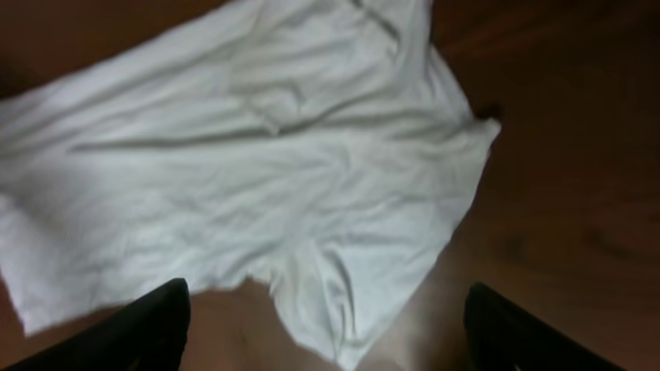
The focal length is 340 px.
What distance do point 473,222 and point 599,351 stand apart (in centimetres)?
17.9

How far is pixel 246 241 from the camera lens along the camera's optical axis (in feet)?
1.339

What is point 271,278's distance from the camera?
1.341 feet

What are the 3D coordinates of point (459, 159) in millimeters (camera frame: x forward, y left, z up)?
(335, -133, 25)

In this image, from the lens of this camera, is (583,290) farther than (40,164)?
No

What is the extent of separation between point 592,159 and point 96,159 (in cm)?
57.2

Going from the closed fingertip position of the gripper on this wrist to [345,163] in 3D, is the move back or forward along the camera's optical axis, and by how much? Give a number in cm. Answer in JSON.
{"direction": "forward", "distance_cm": 26.9}

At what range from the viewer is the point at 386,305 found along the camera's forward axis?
0.378m

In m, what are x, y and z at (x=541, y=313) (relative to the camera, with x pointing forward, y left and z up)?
(0.341, -0.221, -0.134)

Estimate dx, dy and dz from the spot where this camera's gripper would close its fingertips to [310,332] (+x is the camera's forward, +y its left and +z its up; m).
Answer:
(0.296, 0.019, -0.139)

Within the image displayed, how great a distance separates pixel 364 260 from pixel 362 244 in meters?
0.018

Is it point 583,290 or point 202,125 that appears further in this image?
point 202,125

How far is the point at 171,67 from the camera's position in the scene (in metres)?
0.396

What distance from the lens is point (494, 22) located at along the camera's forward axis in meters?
0.312

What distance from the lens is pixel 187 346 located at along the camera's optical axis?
1.512 ft

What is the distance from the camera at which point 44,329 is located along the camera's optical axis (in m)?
0.523

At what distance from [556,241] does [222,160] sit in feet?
1.206

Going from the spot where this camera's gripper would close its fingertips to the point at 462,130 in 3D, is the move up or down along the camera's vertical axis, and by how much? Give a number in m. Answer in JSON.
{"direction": "up", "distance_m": 0.088}

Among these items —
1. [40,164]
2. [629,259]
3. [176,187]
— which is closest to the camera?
[629,259]

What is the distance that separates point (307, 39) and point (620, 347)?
0.442 metres

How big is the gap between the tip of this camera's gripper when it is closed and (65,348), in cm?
5.9

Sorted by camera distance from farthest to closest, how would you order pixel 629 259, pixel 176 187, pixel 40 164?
pixel 40 164 > pixel 176 187 > pixel 629 259

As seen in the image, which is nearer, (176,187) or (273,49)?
(273,49)

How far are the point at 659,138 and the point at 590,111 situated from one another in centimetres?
6.0

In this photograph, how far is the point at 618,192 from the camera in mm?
308

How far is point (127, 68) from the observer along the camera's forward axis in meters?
0.408

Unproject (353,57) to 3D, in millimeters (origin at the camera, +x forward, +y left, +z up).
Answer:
(345, -27, 131)
